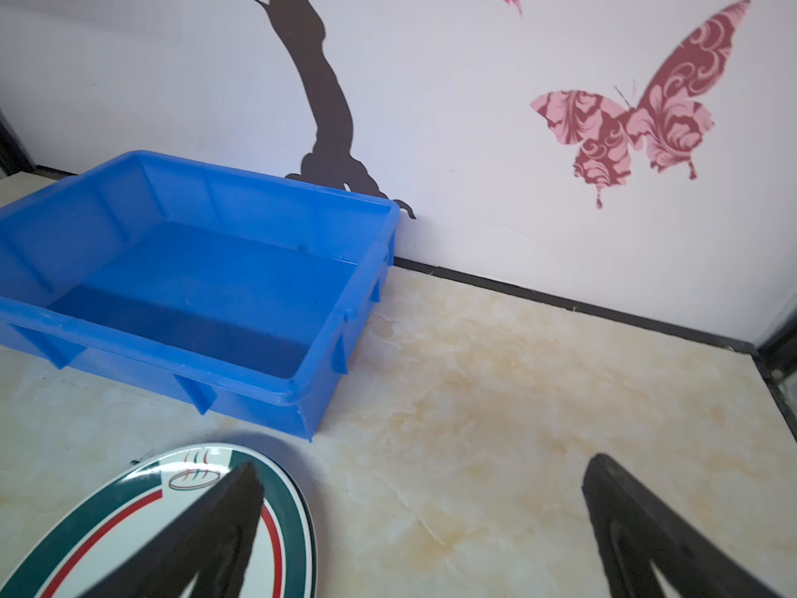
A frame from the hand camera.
Hit the bin at [191, 289] sideways toward the nearest side edge of the frame. Which way is that, right or left?
left
Could the gripper sweep through the whole left half of the photo and hit the part of the green-rimmed white plate at [139, 517]?
yes
